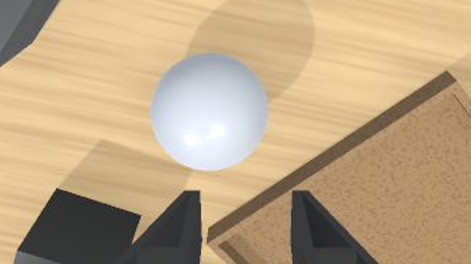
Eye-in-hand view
For the fingers to point straight at the ball, how much horizontal and vertical travel is needed (inches)? Use a full sentence. -> To aim the arm at the ball, jog it 0.5 inches left and 0.0 inches up.
State whether the surface at (204, 195) appears left or right of the gripper. Use a full sentence. -> To reach the surface at (204, 195), the hand has to go left.
Is the gripper lined up with the block at pixel (63, 259) to within 2 inches? Write 1 for yes and 0 for no. -> 0
How far is the tray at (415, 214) displaced sideways from the gripper fingers (inches)? Use a full sentence. -> The horizontal offset in the image from the tool tip to the tray is 2.9 inches right.
Does the TCP fall short of the tray after 1 inch along its heading? Write 1 for yes and 0 for no. -> 1
